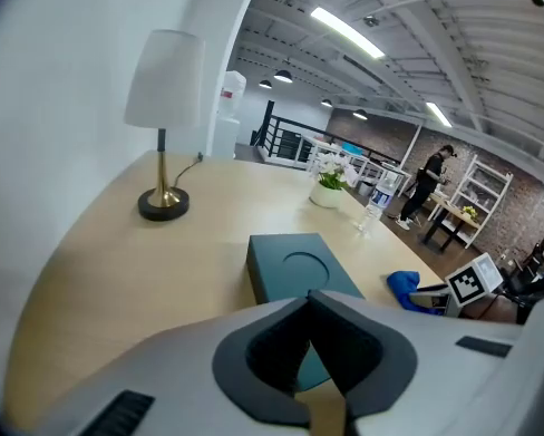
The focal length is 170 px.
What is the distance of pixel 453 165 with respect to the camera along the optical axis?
270.3 centimetres

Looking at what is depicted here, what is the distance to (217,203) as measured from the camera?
0.497 meters

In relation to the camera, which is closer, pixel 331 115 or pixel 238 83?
pixel 238 83

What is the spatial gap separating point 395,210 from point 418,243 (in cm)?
110.0

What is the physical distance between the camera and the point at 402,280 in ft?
1.049

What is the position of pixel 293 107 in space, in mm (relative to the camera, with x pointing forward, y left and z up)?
(5129, -628, 3822)

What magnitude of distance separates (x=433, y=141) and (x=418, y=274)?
5.498 meters

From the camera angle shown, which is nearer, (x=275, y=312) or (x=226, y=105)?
(x=275, y=312)

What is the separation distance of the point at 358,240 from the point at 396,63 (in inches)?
162.72

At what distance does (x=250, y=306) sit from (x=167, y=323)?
13.0cm

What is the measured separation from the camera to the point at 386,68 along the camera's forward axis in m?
2.349

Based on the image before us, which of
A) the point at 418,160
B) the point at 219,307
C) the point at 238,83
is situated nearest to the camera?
the point at 219,307

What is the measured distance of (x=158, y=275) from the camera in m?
0.276

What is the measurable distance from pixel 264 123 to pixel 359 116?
3120mm

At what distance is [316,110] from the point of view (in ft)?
17.104

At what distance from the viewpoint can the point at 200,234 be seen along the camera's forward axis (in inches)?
15.04

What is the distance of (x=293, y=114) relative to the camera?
5.224 m

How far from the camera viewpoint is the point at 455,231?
1826 millimetres

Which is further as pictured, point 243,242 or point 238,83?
point 238,83

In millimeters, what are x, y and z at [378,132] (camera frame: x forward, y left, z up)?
(4725, -3652, 3063)

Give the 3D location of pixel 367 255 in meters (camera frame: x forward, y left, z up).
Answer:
(0.435, -0.273, -0.115)

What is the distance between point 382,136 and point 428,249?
14.495 feet

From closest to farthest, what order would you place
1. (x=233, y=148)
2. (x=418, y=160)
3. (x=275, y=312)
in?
(x=275, y=312), (x=233, y=148), (x=418, y=160)
